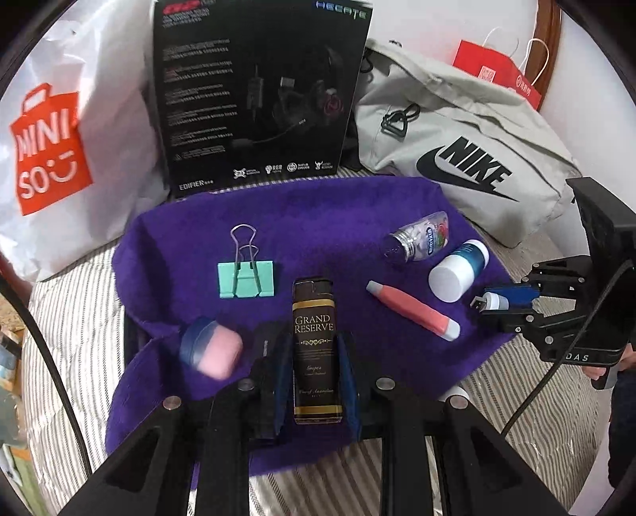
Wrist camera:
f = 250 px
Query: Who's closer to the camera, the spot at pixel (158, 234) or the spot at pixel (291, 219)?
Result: The spot at pixel (158, 234)
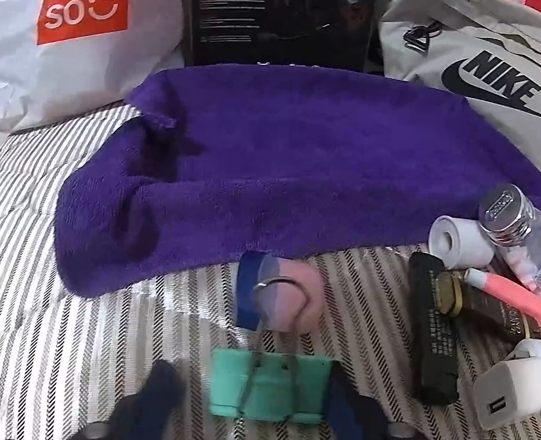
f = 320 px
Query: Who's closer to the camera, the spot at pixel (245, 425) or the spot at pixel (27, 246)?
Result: The spot at pixel (245, 425)
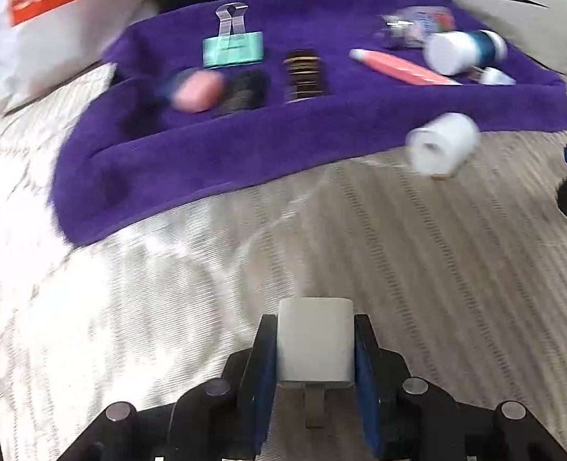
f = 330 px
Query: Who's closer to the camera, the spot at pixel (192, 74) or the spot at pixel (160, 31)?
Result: The spot at pixel (192, 74)
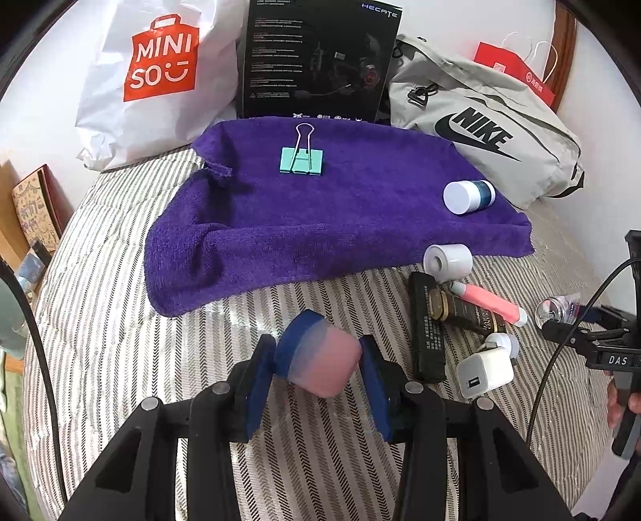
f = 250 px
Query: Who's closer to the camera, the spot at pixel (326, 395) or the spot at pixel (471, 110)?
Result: The spot at pixel (326, 395)
